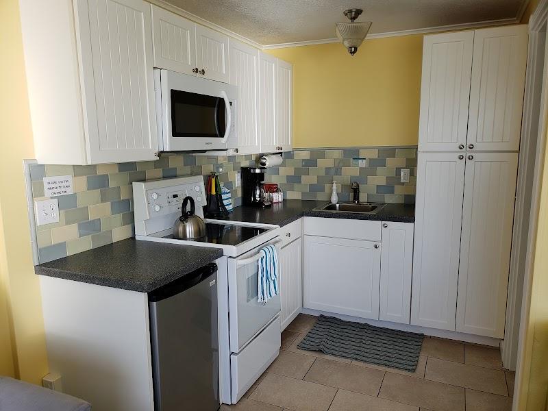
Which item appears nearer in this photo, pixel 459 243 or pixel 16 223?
pixel 16 223

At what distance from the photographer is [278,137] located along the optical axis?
11.8ft

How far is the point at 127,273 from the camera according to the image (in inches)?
71.8

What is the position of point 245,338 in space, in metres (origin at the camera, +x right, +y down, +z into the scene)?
(-0.16, 0.76, 2.39)

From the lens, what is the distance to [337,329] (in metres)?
3.25

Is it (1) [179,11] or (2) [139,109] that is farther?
(1) [179,11]

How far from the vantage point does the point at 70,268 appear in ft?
6.26

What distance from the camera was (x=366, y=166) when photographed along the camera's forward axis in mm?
3617

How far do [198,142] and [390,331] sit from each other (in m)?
2.07

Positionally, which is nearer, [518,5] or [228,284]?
[228,284]

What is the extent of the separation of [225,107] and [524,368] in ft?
7.09

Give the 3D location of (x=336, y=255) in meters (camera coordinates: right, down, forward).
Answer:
(0.49, 0.40, 3.26)

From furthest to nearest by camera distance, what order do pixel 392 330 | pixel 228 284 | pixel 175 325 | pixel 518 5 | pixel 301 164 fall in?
pixel 301 164 → pixel 392 330 → pixel 518 5 → pixel 228 284 → pixel 175 325

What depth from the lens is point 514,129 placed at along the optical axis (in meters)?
2.69

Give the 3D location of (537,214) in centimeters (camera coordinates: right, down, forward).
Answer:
(117, 4, 183)

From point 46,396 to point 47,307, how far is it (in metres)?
0.80

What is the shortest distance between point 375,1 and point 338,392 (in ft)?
8.02

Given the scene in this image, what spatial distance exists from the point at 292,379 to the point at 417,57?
2.63 meters

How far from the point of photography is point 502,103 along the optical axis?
271 centimetres

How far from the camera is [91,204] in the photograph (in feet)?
7.30

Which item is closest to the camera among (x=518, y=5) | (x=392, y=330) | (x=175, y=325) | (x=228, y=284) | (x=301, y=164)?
(x=175, y=325)

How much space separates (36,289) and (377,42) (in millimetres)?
3040

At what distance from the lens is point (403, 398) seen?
7.97 feet
